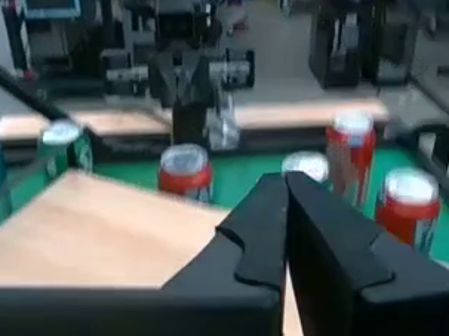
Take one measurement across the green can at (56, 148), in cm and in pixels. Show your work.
Real span ≈ 6.2 cm
Endpoints: (38, 152), (89, 142)
Span in the image = √((89 - 38)² + (152 - 142)²) = 52 px
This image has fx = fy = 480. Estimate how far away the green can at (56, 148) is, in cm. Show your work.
Distance = focal length · real span / span in the image = 480 · 6.2 / 52 = 57.2 cm
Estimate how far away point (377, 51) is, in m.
3.06
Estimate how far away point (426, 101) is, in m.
2.96
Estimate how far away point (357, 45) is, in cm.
304.5
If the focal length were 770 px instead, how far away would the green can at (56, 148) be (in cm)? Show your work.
Distance = focal length · real span / span in the image = 770 · 6.2 / 52 = 91.8 cm
